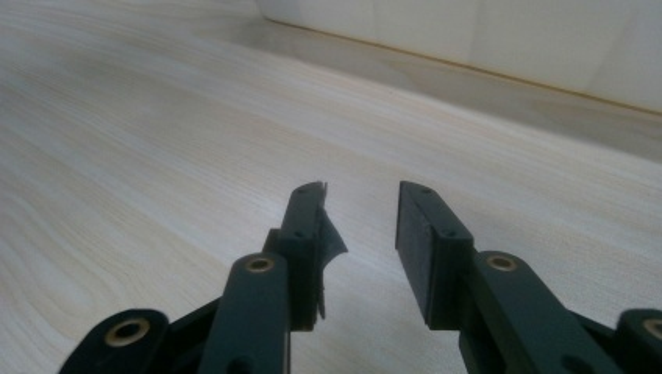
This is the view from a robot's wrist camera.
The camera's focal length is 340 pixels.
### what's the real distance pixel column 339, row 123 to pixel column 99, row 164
0.147 m

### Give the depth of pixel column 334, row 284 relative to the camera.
0.141 m

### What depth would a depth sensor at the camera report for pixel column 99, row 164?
0.203 m

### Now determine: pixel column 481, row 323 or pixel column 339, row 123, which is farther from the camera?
pixel column 339, row 123

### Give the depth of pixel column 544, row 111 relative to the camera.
0.166 m

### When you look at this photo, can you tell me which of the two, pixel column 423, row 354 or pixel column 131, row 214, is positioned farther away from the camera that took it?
pixel column 131, row 214

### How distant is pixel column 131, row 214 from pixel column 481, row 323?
0.176 m

